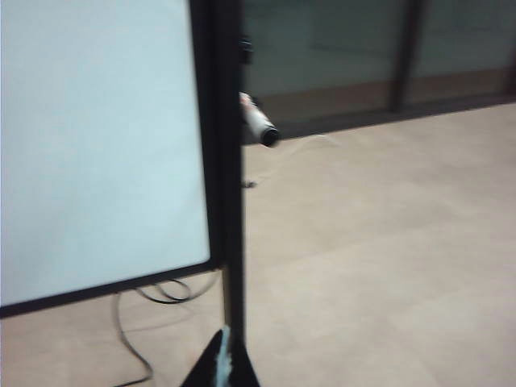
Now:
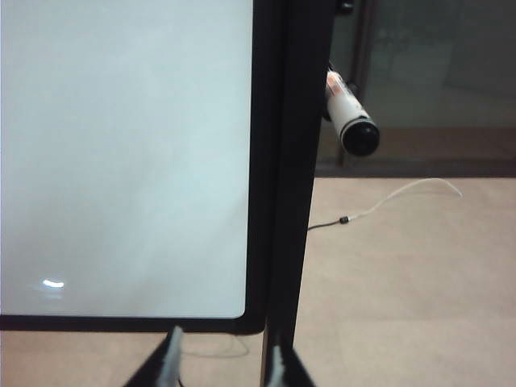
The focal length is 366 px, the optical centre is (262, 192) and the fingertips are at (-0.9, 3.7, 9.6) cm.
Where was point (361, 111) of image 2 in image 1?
[268, 122]
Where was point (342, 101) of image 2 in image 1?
[253, 115]
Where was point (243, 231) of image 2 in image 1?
[200, 206]
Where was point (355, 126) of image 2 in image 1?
[267, 133]
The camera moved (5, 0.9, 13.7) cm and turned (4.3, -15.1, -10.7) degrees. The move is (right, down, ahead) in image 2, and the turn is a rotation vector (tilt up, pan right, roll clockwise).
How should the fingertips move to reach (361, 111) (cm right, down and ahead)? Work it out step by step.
Same point in image 1: (268, 122)
Lens distortion: small
With the camera's turn undone = (268, 122) rotated by (-4.3, 15.1, 10.7) degrees = (377, 159)
Shift in y = 159 - 111 = 48 px
Pixels from centre = 159 - 192 = -33 px
Depth = (focal length × move down - pixels from centre × move ahead) / shift = (366 × 0.9 - (-33) × 13.7) / 48 = (329.4 - (-452.1)) / 48 = 781.5 / 48 = 16.3 cm
Right of the camera = (x - centre x) × depth / focal length = (361 - 262) × 16.3 / 366 = 4.4 cm
Down from the camera = (y - centre y) × depth / focal length = (111 - 192) × 16.3 / 366 = -3.6 cm
Offset = (right, down, depth) - fingertips = (4.4, -3.6, 16.3) - (-0.9, 3.7, 9.6) = (5.3, -7.3, 6.7) cm
Would the fingertips close on that exact spot? no
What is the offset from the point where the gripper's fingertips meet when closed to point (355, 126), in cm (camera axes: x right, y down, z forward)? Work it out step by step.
Same point in image 1: (267, 133)
Lens distortion: small
With the camera's turn undone = (267, 133) rotated by (-4.3, 15.1, 10.7) degrees = (374, 170)
Shift in y = 170 - 126 = 44 px
Pixels from centre = 170 - 192 = -22 px
Depth = (focal length × move down - pixels from centre × move ahead) / shift = (366 × 0.9 - (-22) × 13.7) / 44 = (329.4 - (-301.4)) / 44 = 630.8 / 44 = 14.3 cm
Right of the camera = (x - centre x) × depth / focal length = (355 - 262) × 14.3 / 366 = 3.6 cm
Down from the camera = (y - centre y) × depth / focal length = (126 - 192) × 14.3 / 366 = -2.6 cm
Offset = (right, down, depth) - fingertips = (3.6, -2.6, 14.3) - (-0.9, 3.7, 9.6) = (4.5, -6.3, 4.7) cm
Would the fingertips close on that exact spot? no
